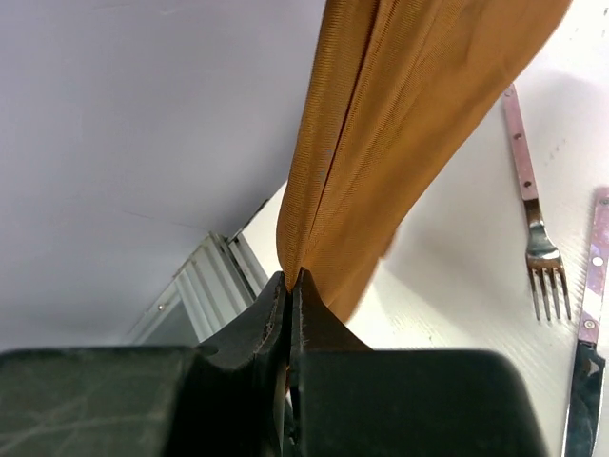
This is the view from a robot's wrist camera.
the surface at (53, 60) camera distance (inches): 12.1
the surface at (53, 60) → the surface at (426, 273) length (inches): 14.5
camera-to-surface at (131, 302) distance (inches): 22.1
nearer item, the surface at (37, 232) vs the surface at (62, 69): surface at (62, 69)
the surface at (426, 273) camera distance (inches): 13.5
sensor-to-surface at (570, 125) distance (inches): 11.9
the surface at (91, 72) z-depth (inches): 12.9
